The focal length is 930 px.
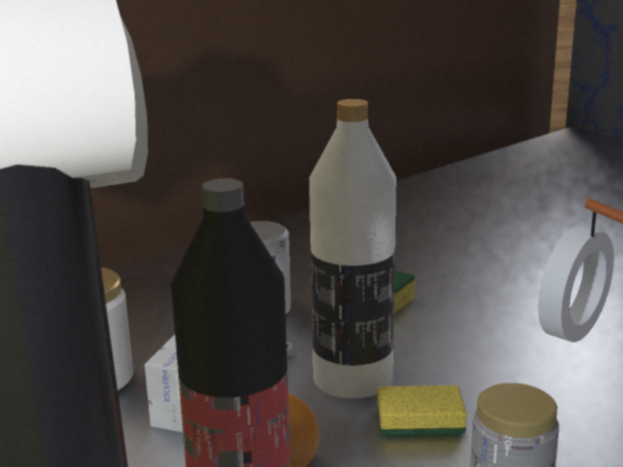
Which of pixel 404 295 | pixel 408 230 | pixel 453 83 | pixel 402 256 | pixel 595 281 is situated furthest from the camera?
pixel 453 83

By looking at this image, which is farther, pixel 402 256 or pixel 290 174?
pixel 290 174

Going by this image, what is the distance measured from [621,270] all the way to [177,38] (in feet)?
2.34

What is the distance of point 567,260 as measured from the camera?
864mm

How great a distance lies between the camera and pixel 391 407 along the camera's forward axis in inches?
36.61

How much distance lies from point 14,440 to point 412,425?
544mm

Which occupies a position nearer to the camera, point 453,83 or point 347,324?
point 347,324

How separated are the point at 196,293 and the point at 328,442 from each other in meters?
0.30

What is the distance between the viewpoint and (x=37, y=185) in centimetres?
41.9

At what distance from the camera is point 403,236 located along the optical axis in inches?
55.60

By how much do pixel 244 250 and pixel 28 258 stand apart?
10.91 inches

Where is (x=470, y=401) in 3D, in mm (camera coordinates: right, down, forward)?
(168, 177, 982)

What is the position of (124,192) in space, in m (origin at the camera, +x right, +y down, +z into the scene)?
(-0.277, -0.061, 1.375)

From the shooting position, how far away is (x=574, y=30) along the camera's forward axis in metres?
1.90

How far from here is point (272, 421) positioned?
0.73 meters

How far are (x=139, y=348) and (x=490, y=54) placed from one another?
1039 millimetres

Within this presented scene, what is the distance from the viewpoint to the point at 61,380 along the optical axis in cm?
44.4

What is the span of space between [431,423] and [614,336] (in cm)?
31.4

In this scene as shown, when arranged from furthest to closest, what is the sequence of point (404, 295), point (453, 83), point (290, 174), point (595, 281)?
point (453, 83)
point (290, 174)
point (404, 295)
point (595, 281)

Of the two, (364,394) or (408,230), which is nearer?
(364,394)

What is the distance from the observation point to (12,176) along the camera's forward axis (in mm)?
411

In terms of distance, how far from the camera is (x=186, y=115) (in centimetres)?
140.9

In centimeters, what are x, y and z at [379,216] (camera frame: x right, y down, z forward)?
(6.7, -1.7, 92.2)
